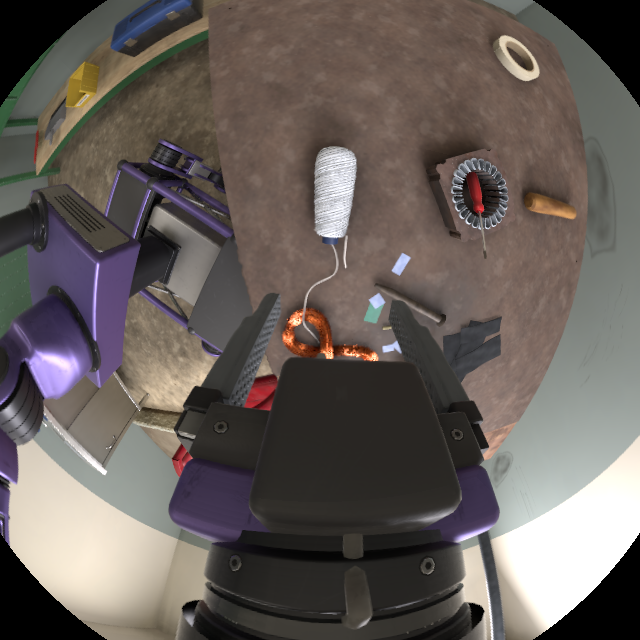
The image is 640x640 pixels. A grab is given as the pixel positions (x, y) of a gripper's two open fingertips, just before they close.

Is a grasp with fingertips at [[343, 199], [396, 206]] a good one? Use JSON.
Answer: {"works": false, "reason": "finger_hits_object"}

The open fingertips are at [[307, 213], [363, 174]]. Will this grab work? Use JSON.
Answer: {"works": true}

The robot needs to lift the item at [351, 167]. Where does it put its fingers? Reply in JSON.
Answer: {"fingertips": [[306, 195], [361, 198]]}

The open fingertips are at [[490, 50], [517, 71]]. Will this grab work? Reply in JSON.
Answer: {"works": false, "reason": "finger_hits_object"}

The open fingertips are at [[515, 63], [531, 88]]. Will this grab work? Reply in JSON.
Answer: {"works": true}

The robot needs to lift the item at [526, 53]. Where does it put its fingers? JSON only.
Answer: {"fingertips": [[518, 57], [539, 90]]}

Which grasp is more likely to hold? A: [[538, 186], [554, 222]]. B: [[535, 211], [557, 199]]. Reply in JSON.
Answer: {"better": "A", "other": "finger_hits_object"}

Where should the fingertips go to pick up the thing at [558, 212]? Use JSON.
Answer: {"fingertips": [[549, 193], [549, 219]]}

